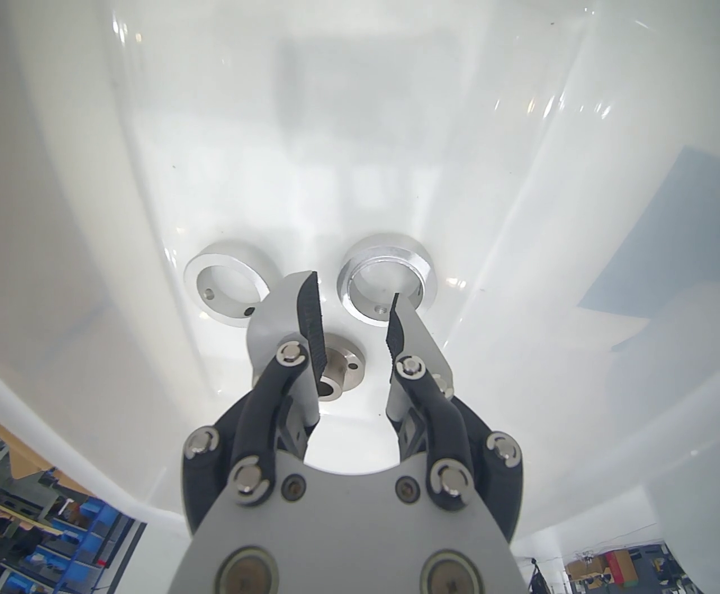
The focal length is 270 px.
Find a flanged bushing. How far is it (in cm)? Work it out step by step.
Pixel: (345, 369)
Edges: (339, 397), (347, 338)
Size in pixels = √((347 − 339)² + (397 − 338)²) = 60 px
Real size ≈ 3.9 cm
Distance = focal length × real size ÷ size in pixels = 270 × 3.9 ÷ 60 = 17.6 cm
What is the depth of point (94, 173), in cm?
12.7
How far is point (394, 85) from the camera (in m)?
0.096
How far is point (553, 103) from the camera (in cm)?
9.3
